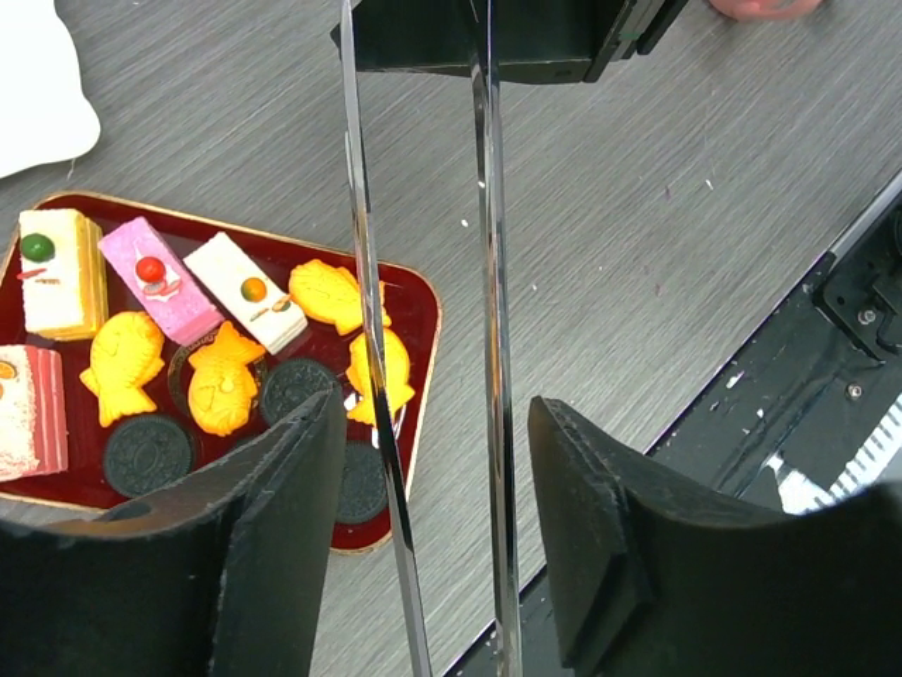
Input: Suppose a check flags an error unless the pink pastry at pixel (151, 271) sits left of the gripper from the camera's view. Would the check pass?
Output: yes
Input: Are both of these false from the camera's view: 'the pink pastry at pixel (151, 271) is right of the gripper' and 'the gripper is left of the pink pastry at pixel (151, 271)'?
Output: yes
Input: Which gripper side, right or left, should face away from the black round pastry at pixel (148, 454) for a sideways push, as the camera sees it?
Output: right
